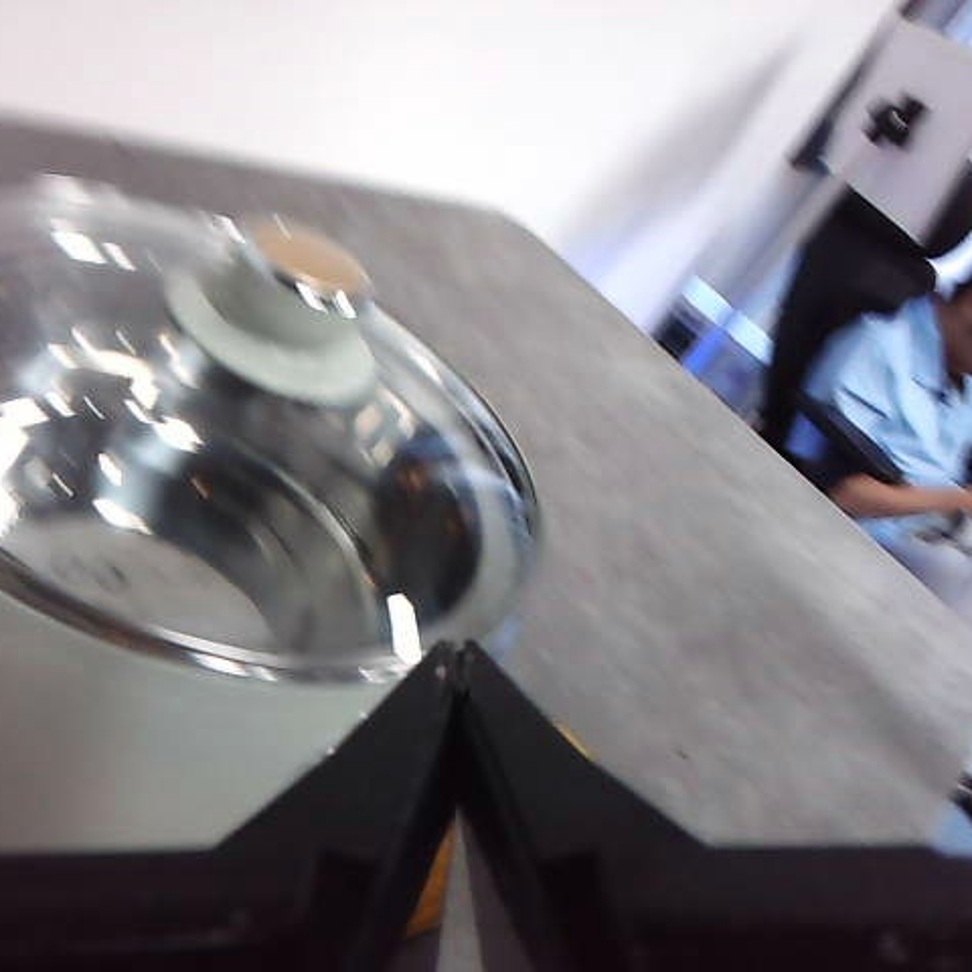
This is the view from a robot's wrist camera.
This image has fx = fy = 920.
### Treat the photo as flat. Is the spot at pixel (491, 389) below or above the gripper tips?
Above.

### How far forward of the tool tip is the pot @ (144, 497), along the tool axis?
About 241 mm.

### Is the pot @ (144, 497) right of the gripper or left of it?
Left.

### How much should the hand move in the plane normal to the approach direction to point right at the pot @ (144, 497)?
Left by 128 mm and down by 66 mm.

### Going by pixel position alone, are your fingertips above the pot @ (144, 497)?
No.

